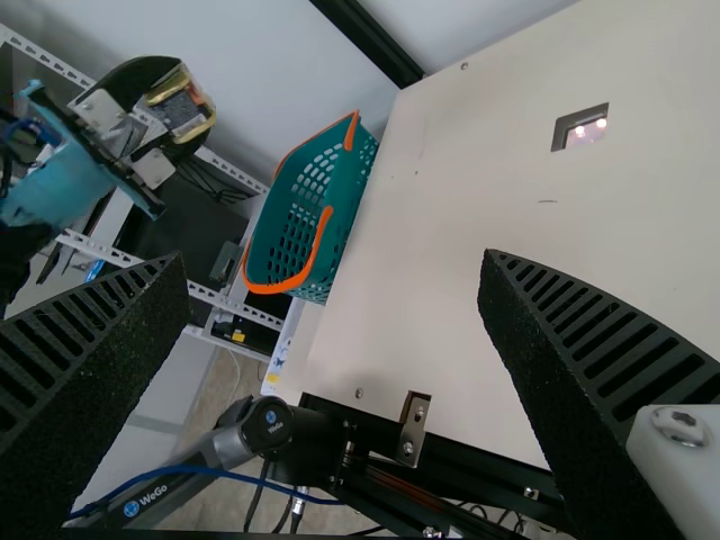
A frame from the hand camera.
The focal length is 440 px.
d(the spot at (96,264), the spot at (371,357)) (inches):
39
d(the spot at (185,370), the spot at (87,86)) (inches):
80
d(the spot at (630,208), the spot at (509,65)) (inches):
13
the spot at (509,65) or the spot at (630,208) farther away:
spot at (509,65)
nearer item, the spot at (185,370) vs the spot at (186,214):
spot at (186,214)
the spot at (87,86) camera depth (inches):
44
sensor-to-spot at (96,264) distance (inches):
49
